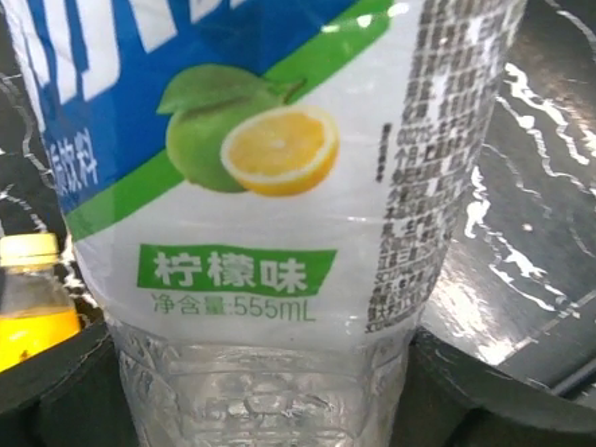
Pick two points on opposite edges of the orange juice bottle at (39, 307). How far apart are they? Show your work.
Real size ≈ 4.1 cm
Opposite edges: (1, 303), (76, 312)
Apparent size = √((76 − 1)² + (312 − 303)²) = 76 px
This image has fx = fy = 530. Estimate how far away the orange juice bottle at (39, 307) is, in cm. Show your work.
Depth = focal length × real size / apparent size = 530 × 4.1 / 76 = 28.6 cm
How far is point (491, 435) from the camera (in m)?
0.067
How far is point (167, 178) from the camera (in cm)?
6.4
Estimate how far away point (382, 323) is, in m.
0.084
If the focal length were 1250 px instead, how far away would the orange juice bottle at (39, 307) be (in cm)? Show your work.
Depth = focal length × real size / apparent size = 1250 × 4.1 / 76 = 67.4 cm
